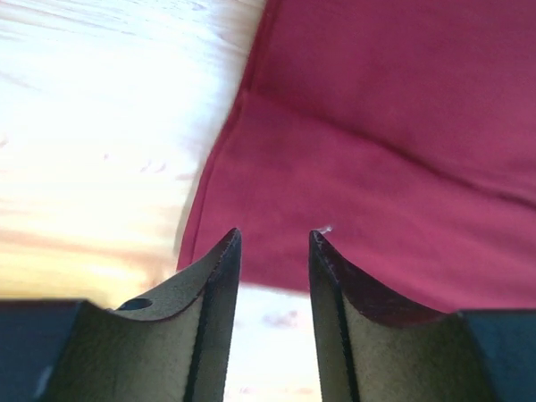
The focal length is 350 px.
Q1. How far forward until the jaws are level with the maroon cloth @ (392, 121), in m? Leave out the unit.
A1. 0.047

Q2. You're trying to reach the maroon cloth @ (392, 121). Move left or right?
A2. right

